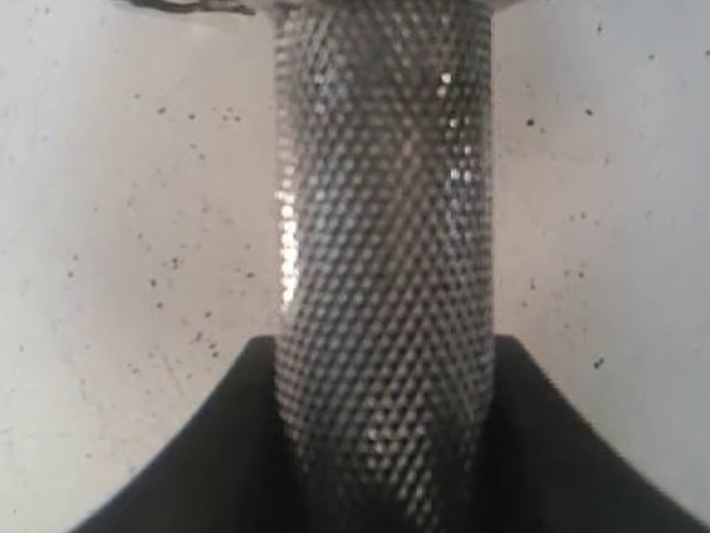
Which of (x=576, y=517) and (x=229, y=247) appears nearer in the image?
(x=576, y=517)

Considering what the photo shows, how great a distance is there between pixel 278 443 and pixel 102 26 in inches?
3.25

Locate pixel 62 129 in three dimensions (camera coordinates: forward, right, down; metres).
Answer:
(0.146, -0.048, -0.022)

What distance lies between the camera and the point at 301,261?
3.37 inches

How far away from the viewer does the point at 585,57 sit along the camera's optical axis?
0.496 feet

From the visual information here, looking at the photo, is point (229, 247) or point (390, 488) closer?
point (390, 488)

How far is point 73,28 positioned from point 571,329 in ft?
0.321

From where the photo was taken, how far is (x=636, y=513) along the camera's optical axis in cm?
7.8

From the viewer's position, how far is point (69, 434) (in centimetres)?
15.2

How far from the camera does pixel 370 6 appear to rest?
0.250 ft

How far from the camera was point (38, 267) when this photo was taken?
0.148 m

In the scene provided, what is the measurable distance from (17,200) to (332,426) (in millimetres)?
83

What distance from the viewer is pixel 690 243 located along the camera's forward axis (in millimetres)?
156

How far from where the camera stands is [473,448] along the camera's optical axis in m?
0.092

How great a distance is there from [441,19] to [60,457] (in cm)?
10.7

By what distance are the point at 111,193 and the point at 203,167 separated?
0.016 metres

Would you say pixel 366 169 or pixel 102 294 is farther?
pixel 102 294

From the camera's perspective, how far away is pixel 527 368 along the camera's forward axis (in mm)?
105

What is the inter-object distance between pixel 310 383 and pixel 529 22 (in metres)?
0.088

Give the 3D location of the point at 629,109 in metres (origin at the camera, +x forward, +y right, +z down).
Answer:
(0.153, 0.048, -0.027)

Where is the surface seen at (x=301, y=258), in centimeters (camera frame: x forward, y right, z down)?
(8.6, -0.5, -0.1)
